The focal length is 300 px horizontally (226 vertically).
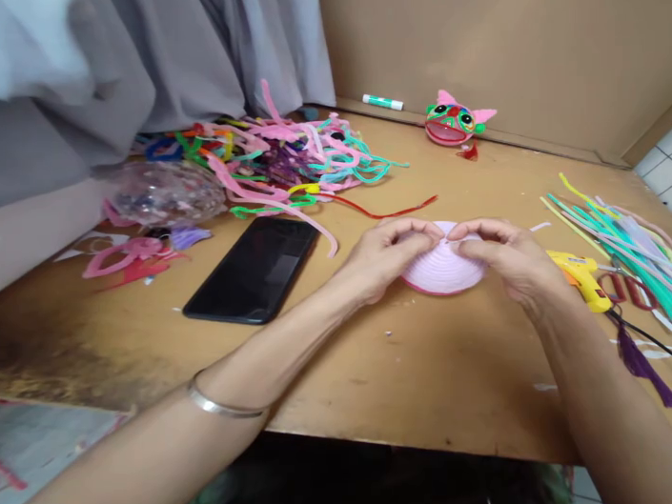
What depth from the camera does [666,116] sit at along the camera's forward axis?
18.75 inches

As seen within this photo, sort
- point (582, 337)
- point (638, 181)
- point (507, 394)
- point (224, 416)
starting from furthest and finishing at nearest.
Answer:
1. point (638, 181)
2. point (507, 394)
3. point (224, 416)
4. point (582, 337)

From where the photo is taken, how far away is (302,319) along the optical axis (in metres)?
0.242

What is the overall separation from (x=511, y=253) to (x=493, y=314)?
14.4cm

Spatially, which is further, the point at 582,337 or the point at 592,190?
the point at 592,190

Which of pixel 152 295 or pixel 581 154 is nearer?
pixel 152 295

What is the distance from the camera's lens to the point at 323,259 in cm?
38.5

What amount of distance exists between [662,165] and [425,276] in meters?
0.757

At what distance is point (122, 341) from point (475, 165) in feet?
1.980

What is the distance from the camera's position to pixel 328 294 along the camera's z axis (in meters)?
0.241

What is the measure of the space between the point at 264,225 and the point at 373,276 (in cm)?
24.6

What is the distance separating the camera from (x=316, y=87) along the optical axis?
0.528 metres

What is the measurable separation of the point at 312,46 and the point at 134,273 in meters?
0.501

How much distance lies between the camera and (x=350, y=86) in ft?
2.184

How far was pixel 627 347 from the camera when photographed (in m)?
0.284

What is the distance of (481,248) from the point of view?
0.759 ft

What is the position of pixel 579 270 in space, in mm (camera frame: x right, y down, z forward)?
(322, 37, 334)

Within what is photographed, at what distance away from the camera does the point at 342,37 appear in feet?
1.992

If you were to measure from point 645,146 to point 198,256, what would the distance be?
971 mm

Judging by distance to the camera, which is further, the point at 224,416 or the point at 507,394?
the point at 507,394

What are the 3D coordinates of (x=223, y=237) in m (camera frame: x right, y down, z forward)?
(-0.125, -0.025, 0.402)

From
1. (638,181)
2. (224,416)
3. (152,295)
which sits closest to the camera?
(224,416)

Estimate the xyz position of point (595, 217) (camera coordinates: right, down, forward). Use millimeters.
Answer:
(452, -76, 420)
